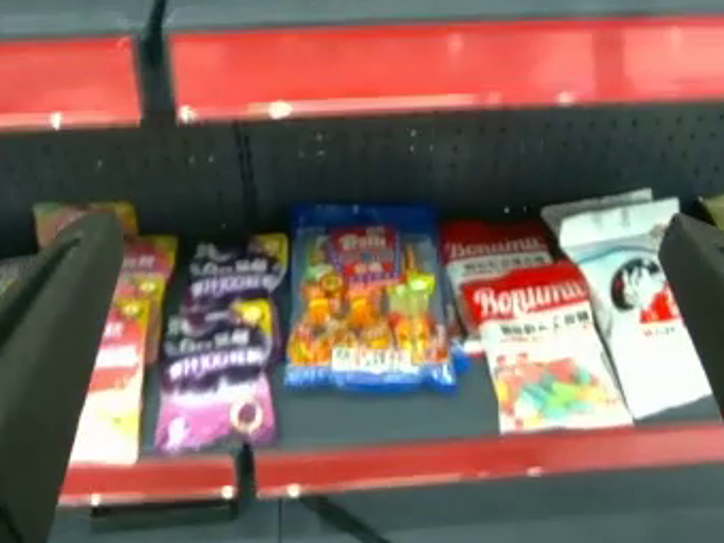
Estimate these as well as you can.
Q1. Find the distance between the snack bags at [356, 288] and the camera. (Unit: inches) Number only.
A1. 28.1

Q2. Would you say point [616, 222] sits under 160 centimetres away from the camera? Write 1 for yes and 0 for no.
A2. 1

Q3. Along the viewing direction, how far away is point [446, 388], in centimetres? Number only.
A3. 65.5

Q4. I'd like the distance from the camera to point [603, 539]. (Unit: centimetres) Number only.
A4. 98.3

